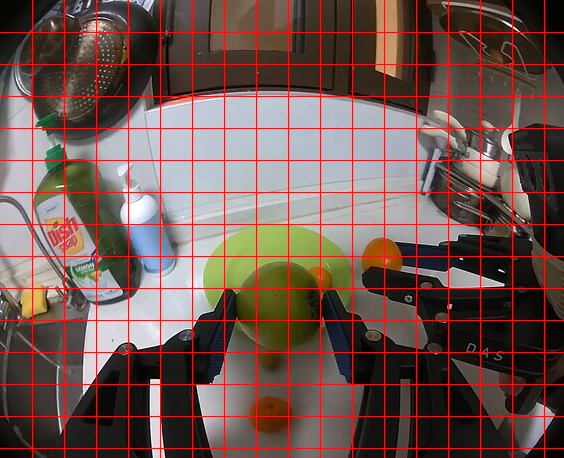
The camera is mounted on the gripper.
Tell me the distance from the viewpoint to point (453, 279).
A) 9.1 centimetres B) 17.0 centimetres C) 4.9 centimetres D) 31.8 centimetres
D)
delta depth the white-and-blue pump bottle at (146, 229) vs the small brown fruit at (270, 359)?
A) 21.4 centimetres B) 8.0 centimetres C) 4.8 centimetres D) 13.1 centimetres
C)
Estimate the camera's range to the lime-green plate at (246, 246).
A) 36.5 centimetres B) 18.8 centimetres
A)
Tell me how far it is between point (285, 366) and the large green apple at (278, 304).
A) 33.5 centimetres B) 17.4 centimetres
B)
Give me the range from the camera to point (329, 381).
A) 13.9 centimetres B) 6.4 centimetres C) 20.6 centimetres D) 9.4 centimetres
C)
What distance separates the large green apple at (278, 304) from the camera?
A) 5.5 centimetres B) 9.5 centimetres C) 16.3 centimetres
B)
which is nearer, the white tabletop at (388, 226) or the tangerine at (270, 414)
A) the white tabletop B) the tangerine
B)
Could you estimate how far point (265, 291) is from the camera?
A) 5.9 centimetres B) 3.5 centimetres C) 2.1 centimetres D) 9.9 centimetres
D)
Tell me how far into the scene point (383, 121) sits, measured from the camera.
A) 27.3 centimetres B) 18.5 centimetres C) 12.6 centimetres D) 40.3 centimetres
D)
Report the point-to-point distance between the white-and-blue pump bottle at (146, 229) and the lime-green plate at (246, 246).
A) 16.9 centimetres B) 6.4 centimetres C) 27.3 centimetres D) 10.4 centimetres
A)
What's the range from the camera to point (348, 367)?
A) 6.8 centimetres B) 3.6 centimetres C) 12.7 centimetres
A)
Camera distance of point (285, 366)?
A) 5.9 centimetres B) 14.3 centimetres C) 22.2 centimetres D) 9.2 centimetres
C)
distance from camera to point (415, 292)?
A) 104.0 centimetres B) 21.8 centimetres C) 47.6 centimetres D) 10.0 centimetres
D)
